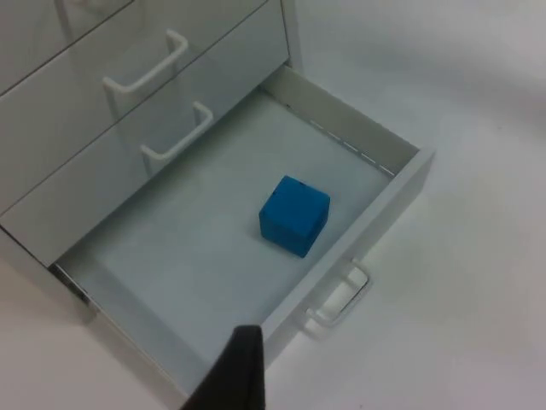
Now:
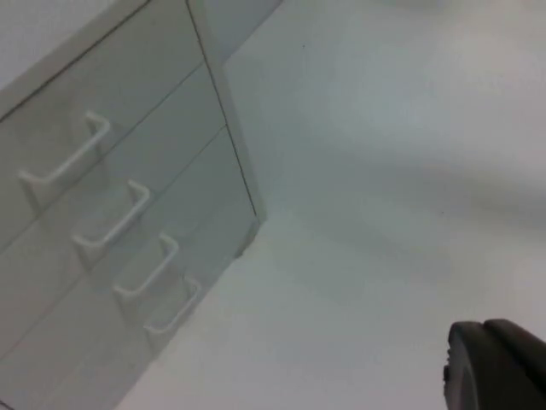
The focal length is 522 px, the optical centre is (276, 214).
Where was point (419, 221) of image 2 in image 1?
[474, 131]
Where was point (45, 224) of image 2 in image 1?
[76, 54]
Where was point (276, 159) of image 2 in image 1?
[329, 52]
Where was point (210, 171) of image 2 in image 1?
[256, 40]
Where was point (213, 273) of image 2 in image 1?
[247, 158]
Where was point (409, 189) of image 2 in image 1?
[468, 96]
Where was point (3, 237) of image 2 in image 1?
[31, 58]
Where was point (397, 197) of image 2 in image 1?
[454, 104]
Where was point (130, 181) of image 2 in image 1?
[169, 28]
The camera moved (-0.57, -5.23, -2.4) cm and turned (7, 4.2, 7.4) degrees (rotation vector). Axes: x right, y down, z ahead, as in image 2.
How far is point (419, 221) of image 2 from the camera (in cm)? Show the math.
In image 1: (474, 131)
Lens distortion: small
With the camera's turn undone = (474, 131) rotated by (-7, -4.2, -7.4) degrees = (421, 175)
Parallax in y = 175 - 221 = -46 px
Pixels from centre = 175 - 214 = -39 px
Depth = (focal length × move down - pixels from centre × move ahead) / parallax = (522 × (-5.23) - (-39) × (-2.4)) / (-46) = (-2730.06 - 93.6) / (-46) = -2823.66 / (-46) = 61.4 cm
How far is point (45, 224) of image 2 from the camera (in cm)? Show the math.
In image 1: (76, 54)
Lens distortion: small
With the camera's turn undone = (76, 54) rotated by (-7, -4.2, -7.4) degrees = (22, 147)
Parallax in y = 147 - 224 = -77 px
Pixels from centre = 147 - 214 = -67 px
Depth = (focal length × move down - pixels from centre × move ahead) / parallax = (522 × (-5.23) - (-67) × (-2.4)) / (-77) = (-2730.06 - 160.8) / (-77) = -2890.86 / (-77) = 37.5 cm
